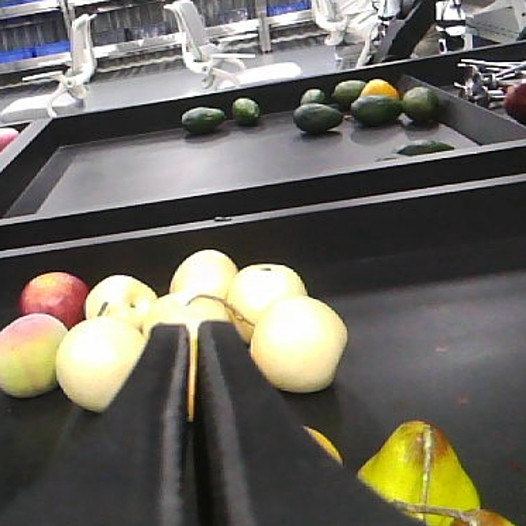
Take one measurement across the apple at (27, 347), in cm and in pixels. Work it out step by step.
Real size ≈ 8.1 cm
Endpoints: (18, 397), (34, 313)
Size in the image = √((34 − 18)² + (397 − 313)²) = 86 px
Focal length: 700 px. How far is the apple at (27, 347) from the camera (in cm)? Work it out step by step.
Distance = focal length × real size ÷ size in the image = 700 × 8.1 ÷ 86 = 65.9 cm
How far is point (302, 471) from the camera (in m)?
0.07
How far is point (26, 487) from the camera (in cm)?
55.3
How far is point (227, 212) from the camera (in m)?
0.93
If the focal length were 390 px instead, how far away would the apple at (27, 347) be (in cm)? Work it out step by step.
Distance = focal length × real size ÷ size in the image = 390 × 8.1 ÷ 86 = 36.7 cm
